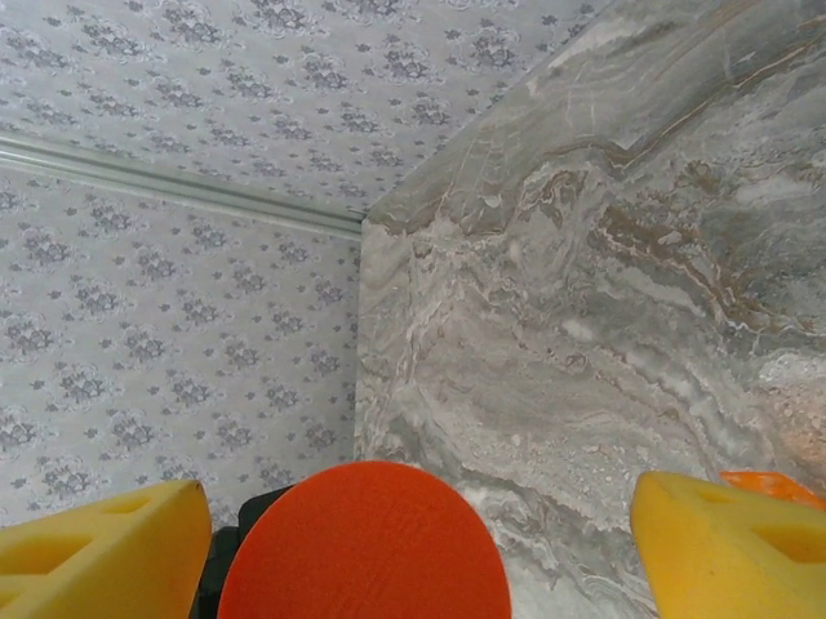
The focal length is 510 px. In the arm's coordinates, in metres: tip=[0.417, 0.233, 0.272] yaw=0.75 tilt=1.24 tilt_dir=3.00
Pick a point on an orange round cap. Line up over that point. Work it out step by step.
Orange round cap: at (371, 540)
Where the gripper would land: (434, 500)
Error right in the picture ≈ -0.006 m
Error up in the picture ≈ -0.007 m
Picture right, in the arm's axes = (cos(yaw), sin(yaw)) = (cos(0.75), sin(0.75)) = (0.732, 0.682)
Picture up, in the arm's axes = (-sin(yaw), cos(yaw)) = (-0.682, 0.732)
Move = error right * picture right + error up * picture up = -0.006 * (0.732, 0.682) + (-0.007) * (-0.682, 0.732) = (0.000, -0.009) m
New position = tip + move = (0.417, 0.233) + (0.000, -0.009) = (0.417, 0.224) m
Length of the move = sqrt(0.000^2 + (-0.009)^2) = 0.009 m
Lined up before moving (within 0.02 m)? 0.009 < 0.02, so yes
